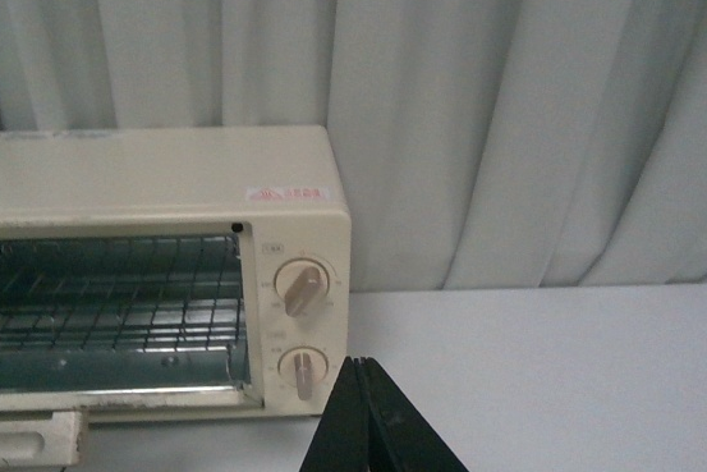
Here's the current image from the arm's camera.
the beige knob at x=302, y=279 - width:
3 centimeters
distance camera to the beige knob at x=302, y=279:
34 centimeters
